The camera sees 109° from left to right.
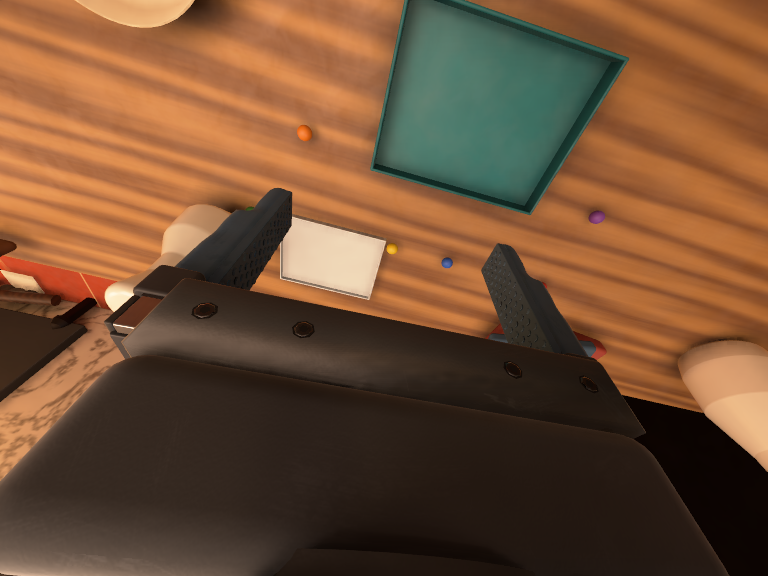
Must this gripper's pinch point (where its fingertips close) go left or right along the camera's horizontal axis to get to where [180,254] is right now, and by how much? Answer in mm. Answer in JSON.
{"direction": "left", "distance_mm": 271}

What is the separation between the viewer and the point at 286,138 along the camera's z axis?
383 millimetres

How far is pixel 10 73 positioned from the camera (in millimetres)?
361

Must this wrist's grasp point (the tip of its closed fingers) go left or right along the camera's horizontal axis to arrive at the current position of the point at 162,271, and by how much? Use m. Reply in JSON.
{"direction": "left", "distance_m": 0.066}

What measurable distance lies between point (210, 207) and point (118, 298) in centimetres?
17.0

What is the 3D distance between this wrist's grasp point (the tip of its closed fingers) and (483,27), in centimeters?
30.8

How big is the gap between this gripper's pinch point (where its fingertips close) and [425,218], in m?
0.309

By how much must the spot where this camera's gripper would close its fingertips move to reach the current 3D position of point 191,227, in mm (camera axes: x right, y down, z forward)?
(-266, -52, 219)

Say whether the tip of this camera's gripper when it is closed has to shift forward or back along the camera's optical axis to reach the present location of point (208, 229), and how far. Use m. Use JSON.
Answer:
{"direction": "forward", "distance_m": 0.228}

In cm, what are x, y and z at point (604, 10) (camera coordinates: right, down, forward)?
(22.9, -28.8, 28.3)

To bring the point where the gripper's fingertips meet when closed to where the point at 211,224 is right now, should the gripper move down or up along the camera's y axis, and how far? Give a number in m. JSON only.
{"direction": "up", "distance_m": 0.060}

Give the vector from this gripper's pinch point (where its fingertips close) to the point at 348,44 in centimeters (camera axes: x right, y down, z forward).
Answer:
(-4.7, -25.2, 16.6)

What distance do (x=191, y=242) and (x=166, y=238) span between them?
0.037m

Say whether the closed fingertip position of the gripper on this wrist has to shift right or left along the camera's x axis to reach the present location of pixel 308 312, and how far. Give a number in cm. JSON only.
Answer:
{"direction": "left", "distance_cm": 2.4}

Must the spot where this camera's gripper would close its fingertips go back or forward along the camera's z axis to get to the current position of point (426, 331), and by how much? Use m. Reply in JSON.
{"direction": "back", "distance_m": 0.081}

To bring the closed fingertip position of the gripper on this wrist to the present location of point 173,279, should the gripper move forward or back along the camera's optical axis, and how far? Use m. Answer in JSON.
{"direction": "back", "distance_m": 0.076}

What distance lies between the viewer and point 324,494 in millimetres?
39

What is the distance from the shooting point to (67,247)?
0.539 metres

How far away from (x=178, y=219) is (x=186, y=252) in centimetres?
6.0

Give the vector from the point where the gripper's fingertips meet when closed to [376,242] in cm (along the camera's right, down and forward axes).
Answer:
(-1.9, -4.9, 32.2)
